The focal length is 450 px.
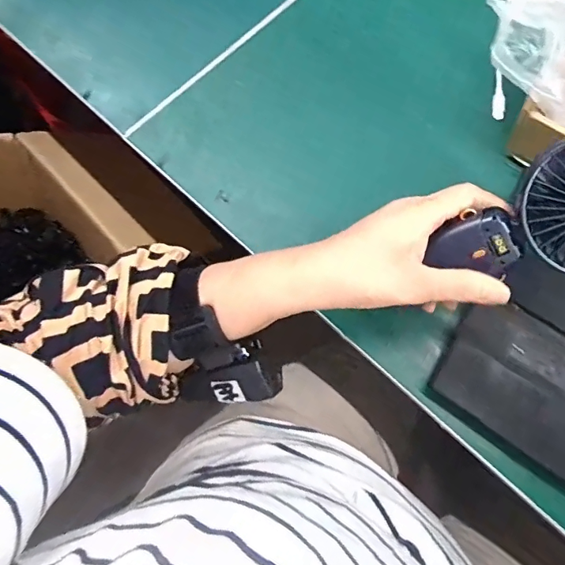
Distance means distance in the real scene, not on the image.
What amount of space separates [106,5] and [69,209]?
596mm

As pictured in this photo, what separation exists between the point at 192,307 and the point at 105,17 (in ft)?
1.914

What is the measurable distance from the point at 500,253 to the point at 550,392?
0.388 ft

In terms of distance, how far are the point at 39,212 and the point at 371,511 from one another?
881mm

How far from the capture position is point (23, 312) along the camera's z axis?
335 mm

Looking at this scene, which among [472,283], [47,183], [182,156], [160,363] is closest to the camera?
[472,283]

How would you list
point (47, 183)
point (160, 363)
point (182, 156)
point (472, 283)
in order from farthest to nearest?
1. point (47, 183)
2. point (182, 156)
3. point (160, 363)
4. point (472, 283)

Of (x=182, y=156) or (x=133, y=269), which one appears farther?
(x=182, y=156)

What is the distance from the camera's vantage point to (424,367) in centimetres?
36.2

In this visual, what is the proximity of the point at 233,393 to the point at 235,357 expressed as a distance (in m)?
0.026

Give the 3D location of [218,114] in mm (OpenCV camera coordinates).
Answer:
(-65, -180, 456)

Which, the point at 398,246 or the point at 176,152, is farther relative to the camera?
the point at 176,152

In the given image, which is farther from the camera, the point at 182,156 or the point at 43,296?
the point at 182,156

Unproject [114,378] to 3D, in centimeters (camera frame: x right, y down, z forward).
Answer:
(-10.1, 5.3, 31.5)

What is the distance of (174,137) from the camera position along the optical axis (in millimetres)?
459

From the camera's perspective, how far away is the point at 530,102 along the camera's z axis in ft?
1.070

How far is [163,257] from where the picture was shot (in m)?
0.332

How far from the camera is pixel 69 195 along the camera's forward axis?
44.32 inches

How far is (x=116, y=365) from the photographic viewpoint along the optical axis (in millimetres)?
314

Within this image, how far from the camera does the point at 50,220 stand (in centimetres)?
100.1

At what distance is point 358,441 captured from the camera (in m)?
0.542

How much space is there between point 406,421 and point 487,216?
0.376 m

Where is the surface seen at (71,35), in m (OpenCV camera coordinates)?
(-0.321, -0.386, 0.677)
